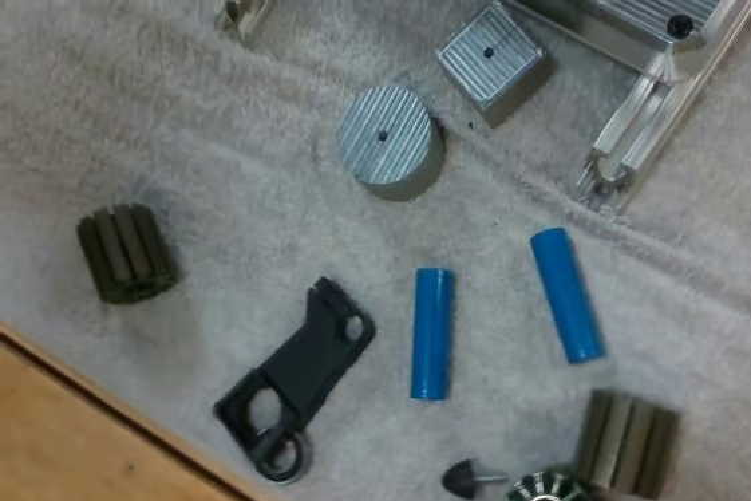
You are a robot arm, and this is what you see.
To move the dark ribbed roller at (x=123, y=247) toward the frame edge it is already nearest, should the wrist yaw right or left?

right

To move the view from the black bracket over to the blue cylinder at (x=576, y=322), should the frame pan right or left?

right

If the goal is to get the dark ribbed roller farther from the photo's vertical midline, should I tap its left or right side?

right

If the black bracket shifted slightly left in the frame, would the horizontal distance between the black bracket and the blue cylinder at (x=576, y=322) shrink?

no

